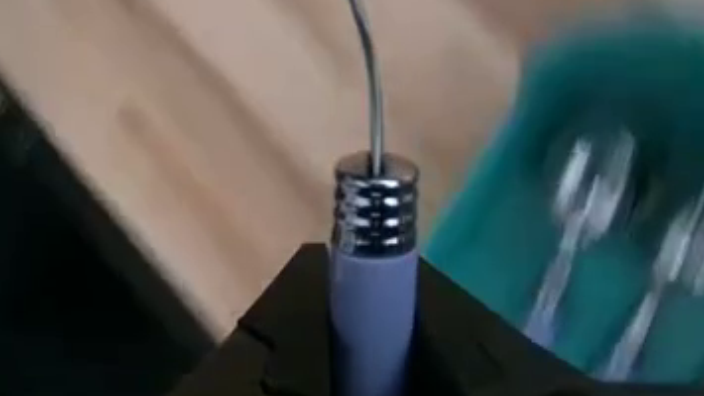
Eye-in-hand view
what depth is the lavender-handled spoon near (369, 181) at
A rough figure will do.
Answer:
7 cm
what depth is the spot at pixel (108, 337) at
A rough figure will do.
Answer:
34 cm
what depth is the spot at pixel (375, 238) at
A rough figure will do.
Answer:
7 cm
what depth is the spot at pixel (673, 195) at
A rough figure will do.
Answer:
22 cm
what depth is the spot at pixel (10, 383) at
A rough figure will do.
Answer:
37 cm
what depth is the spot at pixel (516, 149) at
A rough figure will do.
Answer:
24 cm
